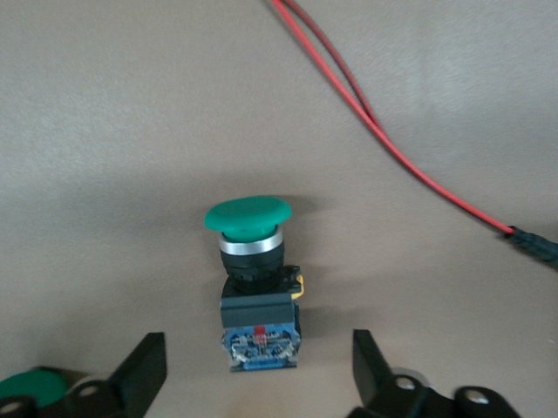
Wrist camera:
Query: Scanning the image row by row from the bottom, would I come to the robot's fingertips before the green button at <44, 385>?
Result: No
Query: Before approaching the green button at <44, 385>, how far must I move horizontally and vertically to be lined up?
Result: Left by 4.6 inches, down by 1.3 inches
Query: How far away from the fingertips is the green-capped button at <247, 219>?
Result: 2.5 inches
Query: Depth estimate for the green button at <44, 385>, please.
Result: 7.1 inches
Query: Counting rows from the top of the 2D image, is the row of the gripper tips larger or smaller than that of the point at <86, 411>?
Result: Smaller
